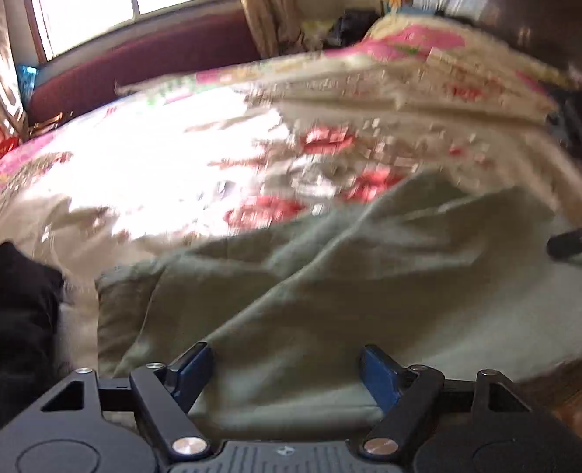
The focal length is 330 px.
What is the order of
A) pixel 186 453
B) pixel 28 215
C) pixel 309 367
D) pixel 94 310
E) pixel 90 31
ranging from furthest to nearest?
pixel 90 31, pixel 28 215, pixel 94 310, pixel 309 367, pixel 186 453

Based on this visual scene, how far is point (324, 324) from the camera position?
0.498 ft

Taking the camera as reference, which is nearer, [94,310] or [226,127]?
[94,310]

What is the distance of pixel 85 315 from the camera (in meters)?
0.23

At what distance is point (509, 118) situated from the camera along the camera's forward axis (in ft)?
1.64

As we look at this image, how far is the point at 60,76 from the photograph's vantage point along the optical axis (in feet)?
5.20

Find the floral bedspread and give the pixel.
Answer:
[159,175]

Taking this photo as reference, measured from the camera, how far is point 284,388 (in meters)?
0.14

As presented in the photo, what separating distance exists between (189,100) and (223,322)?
77.9 centimetres

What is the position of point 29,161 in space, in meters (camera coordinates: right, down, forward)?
(-0.780, -0.255, 0.728)

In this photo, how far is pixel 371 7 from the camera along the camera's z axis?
172.2 centimetres

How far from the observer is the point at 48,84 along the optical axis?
1.56 metres

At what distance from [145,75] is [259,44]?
0.77 meters

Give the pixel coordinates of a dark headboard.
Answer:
[544, 22]

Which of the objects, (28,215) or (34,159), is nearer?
(28,215)

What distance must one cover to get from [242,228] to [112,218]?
0.554ft

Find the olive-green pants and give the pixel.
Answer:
[347, 285]

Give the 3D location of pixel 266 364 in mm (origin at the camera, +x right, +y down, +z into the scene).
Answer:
(-12, 60, 146)

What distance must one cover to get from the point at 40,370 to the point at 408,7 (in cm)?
176.9

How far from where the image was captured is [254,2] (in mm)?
1743
